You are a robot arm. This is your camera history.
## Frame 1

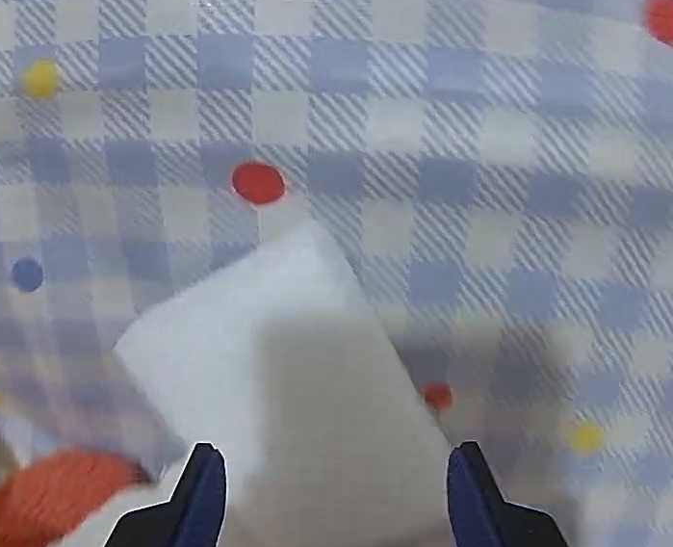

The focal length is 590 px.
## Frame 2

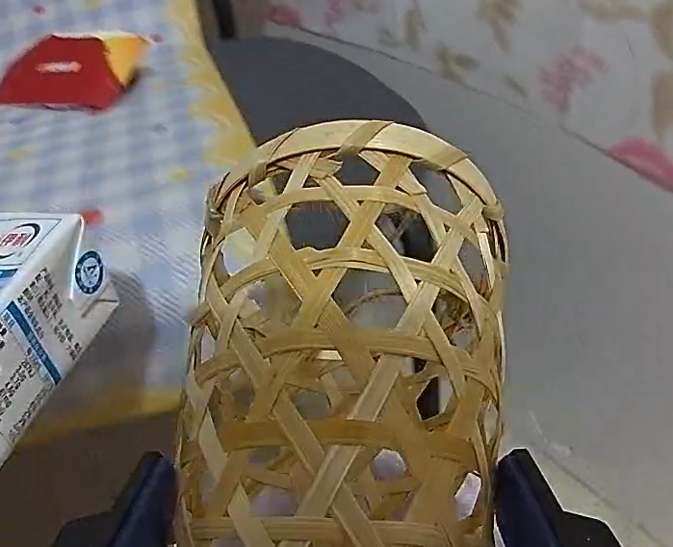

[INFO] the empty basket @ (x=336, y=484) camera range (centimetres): 9.4
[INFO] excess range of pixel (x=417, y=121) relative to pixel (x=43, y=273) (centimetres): 19.6
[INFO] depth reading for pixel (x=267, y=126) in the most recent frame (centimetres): 35.6
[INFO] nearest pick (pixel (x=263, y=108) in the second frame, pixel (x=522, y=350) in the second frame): pixel (x=263, y=108) in the second frame
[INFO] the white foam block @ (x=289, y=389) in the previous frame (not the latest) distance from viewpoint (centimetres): 17.3
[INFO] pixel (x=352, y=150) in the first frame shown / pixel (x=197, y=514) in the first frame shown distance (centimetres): 10.2
